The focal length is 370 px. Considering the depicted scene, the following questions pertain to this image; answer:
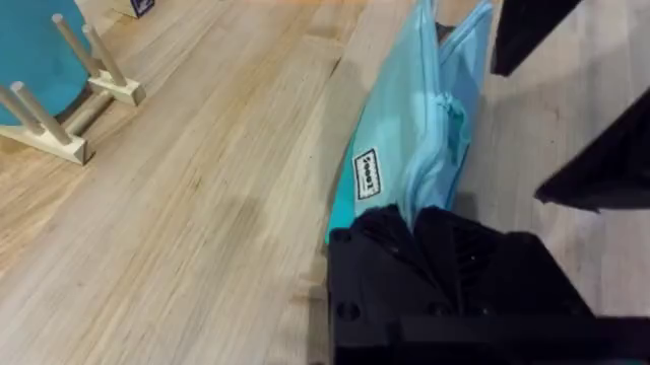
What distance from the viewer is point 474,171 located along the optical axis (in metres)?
0.30

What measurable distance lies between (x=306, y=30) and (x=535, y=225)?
0.28m

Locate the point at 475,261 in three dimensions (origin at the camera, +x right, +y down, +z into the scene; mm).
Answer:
(53, 26, 127)

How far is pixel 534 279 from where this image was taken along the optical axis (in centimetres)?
11.5

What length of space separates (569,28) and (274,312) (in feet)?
1.40

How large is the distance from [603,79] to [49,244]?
50.3 centimetres

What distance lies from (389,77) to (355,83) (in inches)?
4.63

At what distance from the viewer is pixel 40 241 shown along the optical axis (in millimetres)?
255

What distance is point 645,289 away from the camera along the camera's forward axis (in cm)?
26.0

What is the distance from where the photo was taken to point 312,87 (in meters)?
0.34

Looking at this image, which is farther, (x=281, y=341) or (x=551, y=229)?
(x=551, y=229)

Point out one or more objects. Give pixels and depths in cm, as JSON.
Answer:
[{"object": "small white label", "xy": [367, 174], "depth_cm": 22.3}, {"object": "wooden stand", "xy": [65, 148], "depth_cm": 27.6}, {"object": "blue disc", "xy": [37, 56], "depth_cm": 27.4}]

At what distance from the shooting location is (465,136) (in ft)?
0.74

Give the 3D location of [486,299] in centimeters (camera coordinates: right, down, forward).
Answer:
(4.8, 3.3, 10.8)

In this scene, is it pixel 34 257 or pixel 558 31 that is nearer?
pixel 34 257

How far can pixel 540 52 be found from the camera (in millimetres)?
383

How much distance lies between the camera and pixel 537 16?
20.5 centimetres
